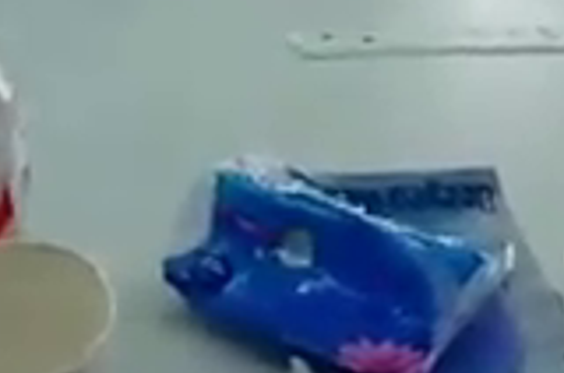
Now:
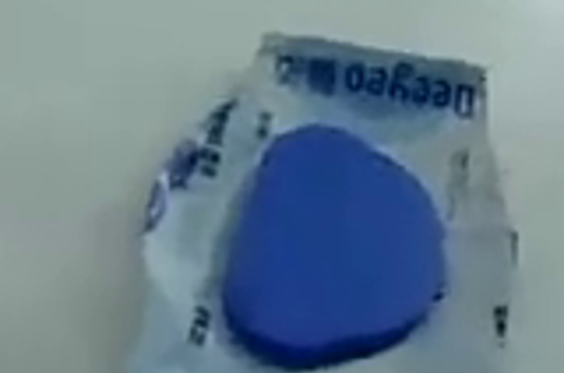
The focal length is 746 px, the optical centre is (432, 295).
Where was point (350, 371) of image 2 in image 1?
out of view
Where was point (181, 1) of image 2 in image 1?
[219, 159]
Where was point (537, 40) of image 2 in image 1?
[513, 128]
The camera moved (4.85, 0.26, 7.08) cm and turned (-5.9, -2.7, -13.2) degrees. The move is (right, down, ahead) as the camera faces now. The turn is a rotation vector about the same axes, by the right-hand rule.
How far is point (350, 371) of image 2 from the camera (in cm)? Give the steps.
Match in image 1: out of view, so can't triangulate
Depth by eye ≈ 23.0 cm
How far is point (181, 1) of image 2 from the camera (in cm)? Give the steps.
Match in image 1: (219, 159)
Lens distortion: too large to triangulate
Depth by eye ≈ 34.3 cm
